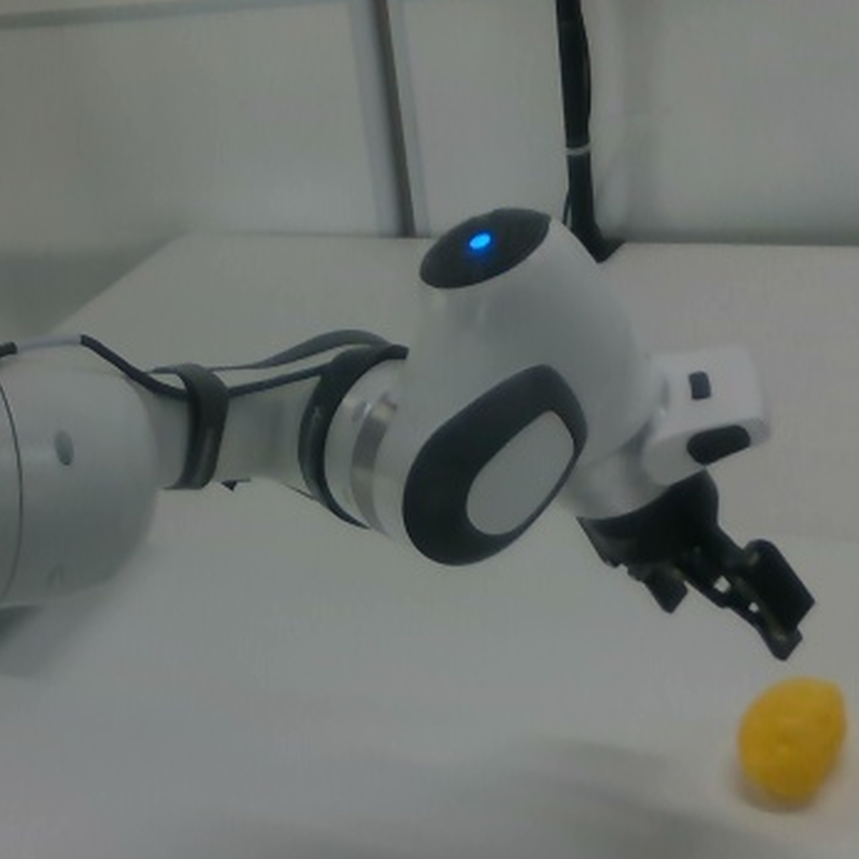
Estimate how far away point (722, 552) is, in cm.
87.1
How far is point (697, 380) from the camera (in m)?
0.818
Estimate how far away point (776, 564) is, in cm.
85.6
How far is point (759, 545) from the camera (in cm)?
85.4
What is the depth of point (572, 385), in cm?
76.5
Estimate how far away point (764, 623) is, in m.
0.889
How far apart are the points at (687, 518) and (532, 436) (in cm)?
15.8
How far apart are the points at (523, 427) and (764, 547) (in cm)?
20.4
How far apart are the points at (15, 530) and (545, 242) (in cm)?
30.4
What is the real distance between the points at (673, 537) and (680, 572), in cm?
4.3
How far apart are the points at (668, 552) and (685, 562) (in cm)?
3.6
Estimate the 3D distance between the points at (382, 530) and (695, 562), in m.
0.217
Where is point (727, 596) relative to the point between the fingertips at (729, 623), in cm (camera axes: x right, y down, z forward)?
-2.3, -1.9, -7.2
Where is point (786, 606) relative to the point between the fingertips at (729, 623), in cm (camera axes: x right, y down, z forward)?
0.7, -1.4, -8.4
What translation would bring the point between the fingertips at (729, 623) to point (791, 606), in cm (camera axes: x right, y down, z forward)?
1.0, -1.4, -8.7
